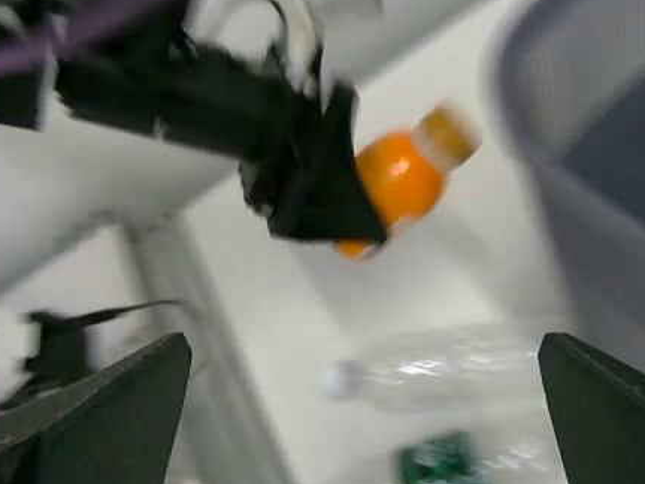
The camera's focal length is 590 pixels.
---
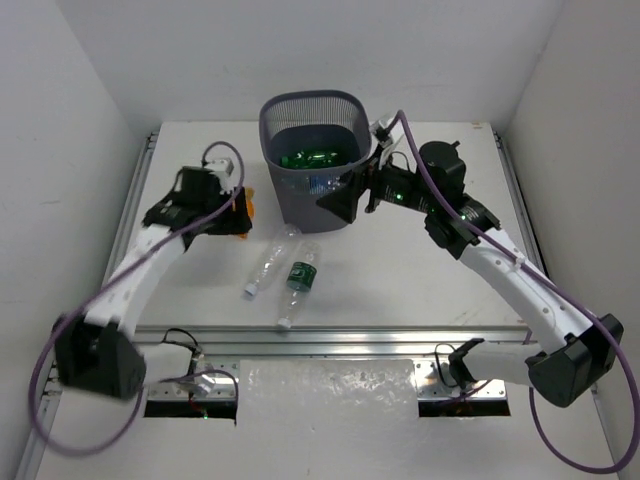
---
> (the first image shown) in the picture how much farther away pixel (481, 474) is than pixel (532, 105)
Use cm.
12.3 cm
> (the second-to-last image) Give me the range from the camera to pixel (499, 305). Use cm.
52.3 cm
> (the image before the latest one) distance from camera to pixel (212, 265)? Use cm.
70.5 cm
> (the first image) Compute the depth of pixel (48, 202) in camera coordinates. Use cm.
80.5 cm
